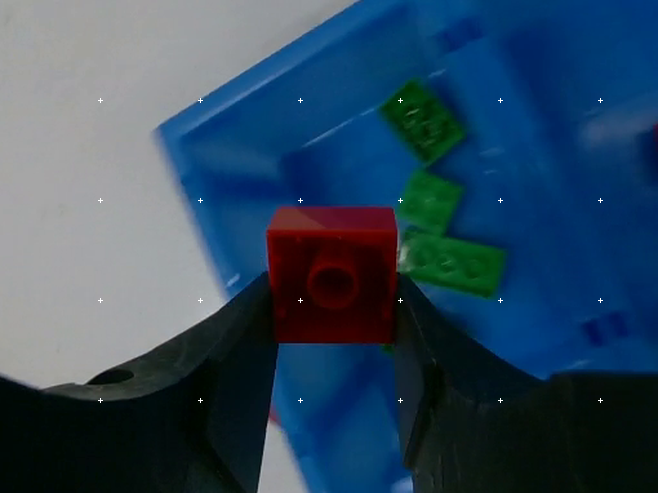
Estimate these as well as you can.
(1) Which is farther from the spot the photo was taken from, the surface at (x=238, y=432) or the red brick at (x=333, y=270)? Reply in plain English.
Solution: Measured from the camera, the farther of the surface at (x=238, y=432) and the red brick at (x=333, y=270) is the red brick at (x=333, y=270).
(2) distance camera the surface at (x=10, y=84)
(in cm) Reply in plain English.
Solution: The surface at (x=10, y=84) is at a depth of 42.9cm.
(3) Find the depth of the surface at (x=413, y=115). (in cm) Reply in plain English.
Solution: By my estimate, the surface at (x=413, y=115) is 30.2cm from the camera.
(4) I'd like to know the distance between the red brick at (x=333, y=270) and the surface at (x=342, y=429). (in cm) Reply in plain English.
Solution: The distance of the red brick at (x=333, y=270) from the surface at (x=342, y=429) is about 17.2cm.
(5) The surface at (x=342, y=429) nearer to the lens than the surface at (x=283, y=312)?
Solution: no
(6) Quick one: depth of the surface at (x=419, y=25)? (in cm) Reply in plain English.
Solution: From the lens, the surface at (x=419, y=25) is about 21.7cm away.
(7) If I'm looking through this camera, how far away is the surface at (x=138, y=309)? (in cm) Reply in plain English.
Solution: The z-distance from the camera to the surface at (x=138, y=309) is 40.1cm.
